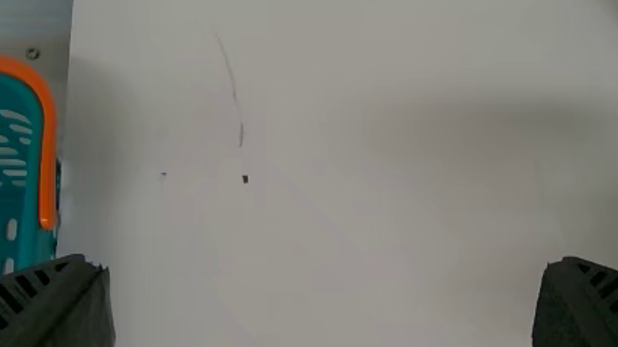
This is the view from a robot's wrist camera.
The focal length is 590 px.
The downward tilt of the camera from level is 67°.
